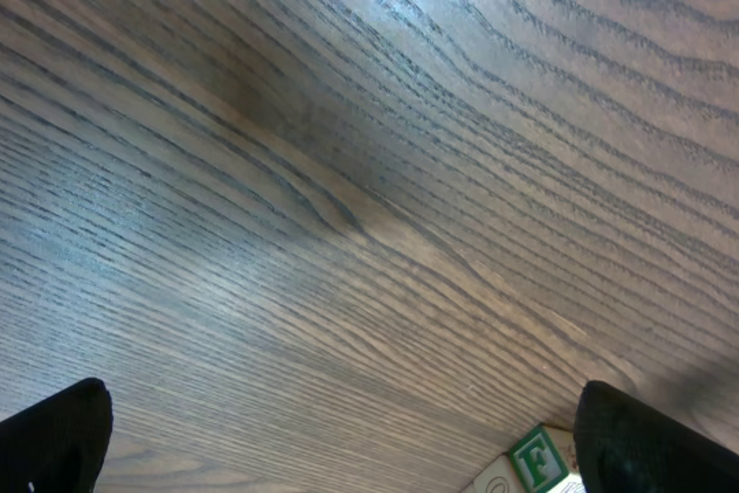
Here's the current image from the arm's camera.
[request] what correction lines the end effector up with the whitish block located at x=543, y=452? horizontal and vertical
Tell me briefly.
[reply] You point straight at the whitish block located at x=543, y=452 after moving 11.3cm right and 13.3cm down.
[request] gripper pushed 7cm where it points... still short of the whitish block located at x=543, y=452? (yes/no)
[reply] yes
